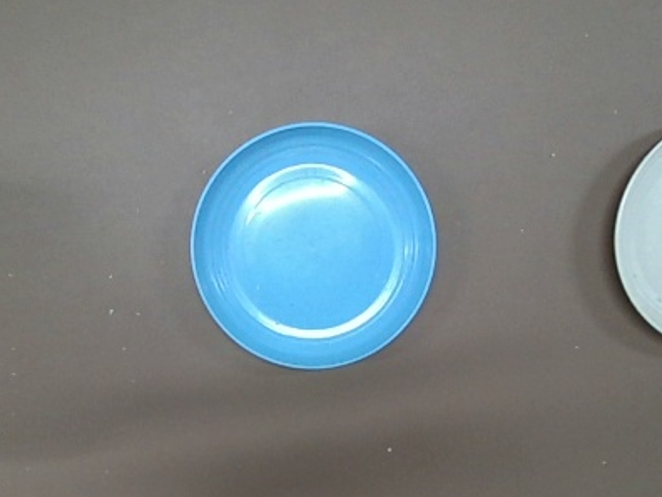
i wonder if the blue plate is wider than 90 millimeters Yes.
